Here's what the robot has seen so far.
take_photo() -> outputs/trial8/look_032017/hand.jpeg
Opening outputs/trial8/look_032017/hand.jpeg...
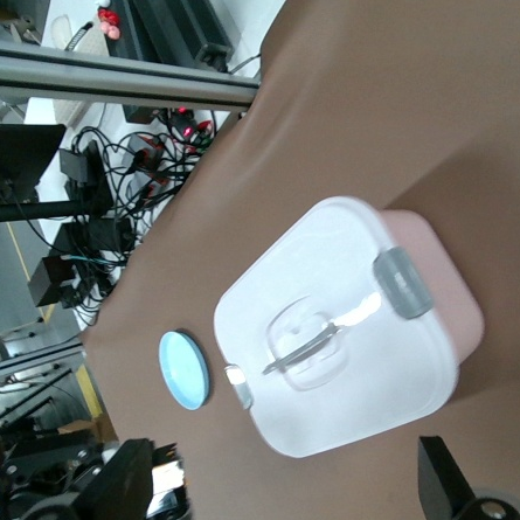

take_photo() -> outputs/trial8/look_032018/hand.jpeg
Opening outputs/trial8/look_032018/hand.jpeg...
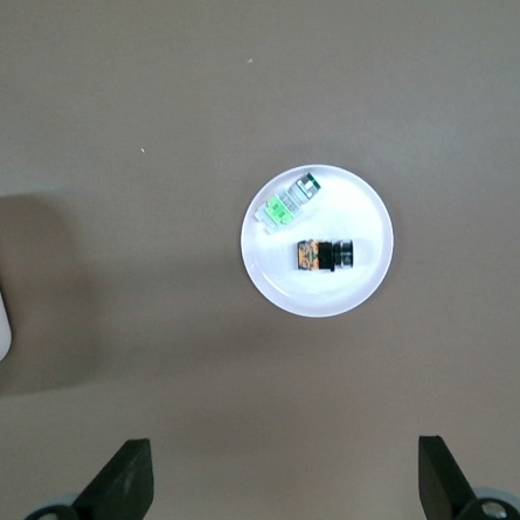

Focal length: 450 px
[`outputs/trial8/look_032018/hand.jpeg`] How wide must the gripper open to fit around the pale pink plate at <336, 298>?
approx. 185 mm

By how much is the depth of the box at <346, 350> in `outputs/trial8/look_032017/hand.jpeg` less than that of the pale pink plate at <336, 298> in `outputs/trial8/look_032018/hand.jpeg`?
89 mm

